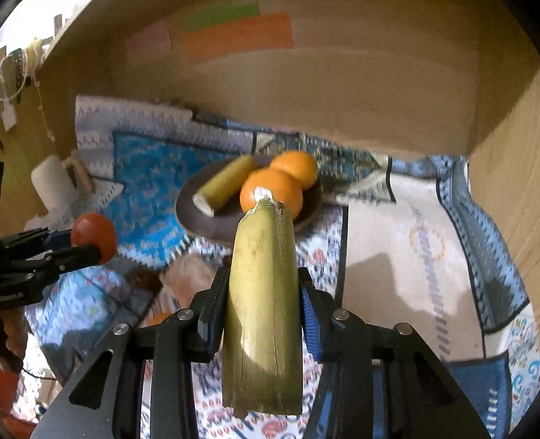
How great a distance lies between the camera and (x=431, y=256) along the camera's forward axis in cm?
19.4

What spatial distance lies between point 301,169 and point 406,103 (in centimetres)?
21.3

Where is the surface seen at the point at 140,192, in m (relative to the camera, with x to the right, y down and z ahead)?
(-0.225, -0.048, 0.327)

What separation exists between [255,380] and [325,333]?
1.25 inches

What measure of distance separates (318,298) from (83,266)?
6.85 inches

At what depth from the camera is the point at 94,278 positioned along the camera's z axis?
19.3 centimetres

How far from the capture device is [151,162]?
1.135 feet

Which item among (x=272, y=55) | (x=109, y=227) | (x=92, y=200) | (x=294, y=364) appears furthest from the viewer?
(x=92, y=200)

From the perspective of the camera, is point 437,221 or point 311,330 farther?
point 437,221

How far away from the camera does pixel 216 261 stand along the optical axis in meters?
0.222

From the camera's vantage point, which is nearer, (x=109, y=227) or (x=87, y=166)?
(x=109, y=227)

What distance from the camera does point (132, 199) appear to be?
1.036 feet

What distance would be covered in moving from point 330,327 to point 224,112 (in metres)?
0.405

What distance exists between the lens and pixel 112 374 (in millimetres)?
40

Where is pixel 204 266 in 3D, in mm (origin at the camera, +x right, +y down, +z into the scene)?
(-59, 43, 189)

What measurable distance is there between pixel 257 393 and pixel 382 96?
1.213 ft

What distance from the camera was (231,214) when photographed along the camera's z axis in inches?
10.51

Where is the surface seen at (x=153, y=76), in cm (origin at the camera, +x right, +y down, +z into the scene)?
(-25.1, -31.5, 34.6)

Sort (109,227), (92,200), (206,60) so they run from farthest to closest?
(92,200) → (206,60) → (109,227)

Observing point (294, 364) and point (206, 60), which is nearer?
point (294, 364)

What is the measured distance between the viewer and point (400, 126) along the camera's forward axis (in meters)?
0.281

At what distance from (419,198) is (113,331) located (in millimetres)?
372

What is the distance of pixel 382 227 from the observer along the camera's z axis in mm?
236
